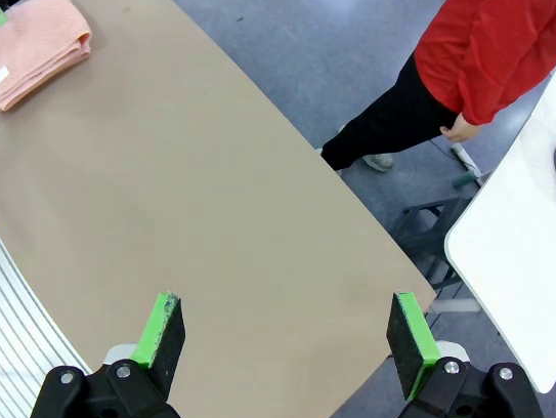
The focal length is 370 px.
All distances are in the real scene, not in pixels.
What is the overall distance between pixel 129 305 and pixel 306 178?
411 mm

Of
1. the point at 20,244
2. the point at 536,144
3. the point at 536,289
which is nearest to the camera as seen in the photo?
the point at 20,244

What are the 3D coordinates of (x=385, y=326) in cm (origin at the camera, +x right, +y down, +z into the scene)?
(21.5, 23.3, 69.2)

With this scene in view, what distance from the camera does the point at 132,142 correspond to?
666 mm

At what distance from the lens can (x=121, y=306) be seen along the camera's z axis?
1.951 ft

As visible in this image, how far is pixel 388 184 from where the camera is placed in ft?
5.96

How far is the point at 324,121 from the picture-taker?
70.53 inches

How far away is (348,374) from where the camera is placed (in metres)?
0.65

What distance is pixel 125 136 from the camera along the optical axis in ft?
2.18

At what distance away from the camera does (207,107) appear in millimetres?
716

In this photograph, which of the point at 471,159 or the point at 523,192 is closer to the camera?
the point at 523,192

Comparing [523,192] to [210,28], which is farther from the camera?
[210,28]

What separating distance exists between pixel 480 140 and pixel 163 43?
2033 mm

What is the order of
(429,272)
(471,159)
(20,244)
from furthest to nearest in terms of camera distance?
(471,159) → (429,272) → (20,244)

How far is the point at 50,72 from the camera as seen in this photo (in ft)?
2.04

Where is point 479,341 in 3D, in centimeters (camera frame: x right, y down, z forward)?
(113.7, 74.4, 177.7)

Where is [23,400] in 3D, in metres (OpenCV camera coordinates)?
(-0.572, 0.433, 0.611)

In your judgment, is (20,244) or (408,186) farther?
(408,186)

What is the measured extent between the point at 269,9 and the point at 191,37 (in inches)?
54.56

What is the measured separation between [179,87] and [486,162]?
199.8 cm

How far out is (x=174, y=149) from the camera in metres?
0.68

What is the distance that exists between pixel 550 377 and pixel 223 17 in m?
2.14

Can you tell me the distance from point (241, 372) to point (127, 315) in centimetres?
22.5
